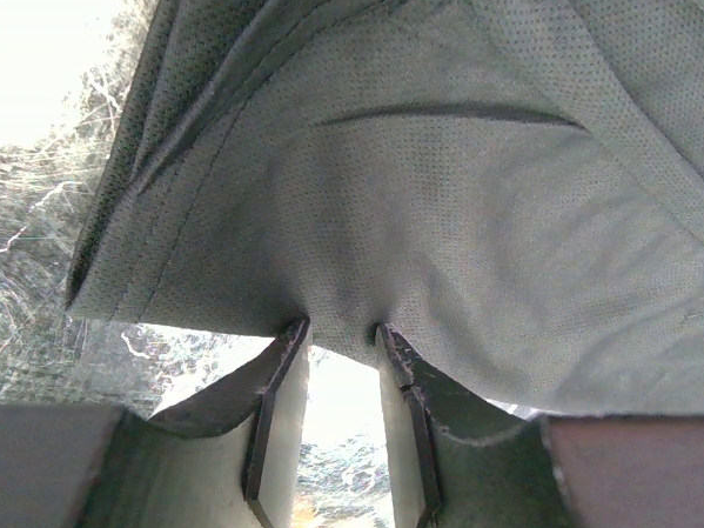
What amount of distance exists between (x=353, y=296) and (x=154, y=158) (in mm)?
68

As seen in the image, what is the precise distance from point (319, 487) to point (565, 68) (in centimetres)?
21.7

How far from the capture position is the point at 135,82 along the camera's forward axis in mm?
89

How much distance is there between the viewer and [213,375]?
15.6 cm

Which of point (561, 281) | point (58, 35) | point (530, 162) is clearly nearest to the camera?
point (58, 35)

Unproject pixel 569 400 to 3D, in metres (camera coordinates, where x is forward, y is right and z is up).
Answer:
(0.201, 0.096, -0.060)

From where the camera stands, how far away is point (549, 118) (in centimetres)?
11.8

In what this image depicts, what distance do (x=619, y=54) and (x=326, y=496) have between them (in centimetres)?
23.6

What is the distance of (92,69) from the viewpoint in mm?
87

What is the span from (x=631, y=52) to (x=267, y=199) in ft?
0.30

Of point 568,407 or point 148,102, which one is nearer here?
point 148,102

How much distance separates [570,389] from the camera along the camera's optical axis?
0.641 ft

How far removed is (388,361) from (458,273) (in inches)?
1.91

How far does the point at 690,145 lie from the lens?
0.13 m

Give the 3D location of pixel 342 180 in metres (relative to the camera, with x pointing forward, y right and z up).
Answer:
(0.116, -0.002, 0.021)

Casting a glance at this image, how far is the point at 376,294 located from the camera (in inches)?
5.54

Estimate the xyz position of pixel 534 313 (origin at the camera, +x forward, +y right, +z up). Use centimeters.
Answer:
(16.3, 6.5, -1.8)

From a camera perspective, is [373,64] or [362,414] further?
[362,414]

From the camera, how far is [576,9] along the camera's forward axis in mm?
99

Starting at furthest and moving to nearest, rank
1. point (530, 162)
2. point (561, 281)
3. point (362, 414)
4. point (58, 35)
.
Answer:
point (362, 414) → point (561, 281) → point (530, 162) → point (58, 35)

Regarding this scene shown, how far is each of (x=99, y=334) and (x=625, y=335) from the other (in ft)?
0.62

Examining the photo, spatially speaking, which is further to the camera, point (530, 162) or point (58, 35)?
point (530, 162)

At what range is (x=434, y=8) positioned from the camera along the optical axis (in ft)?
0.32
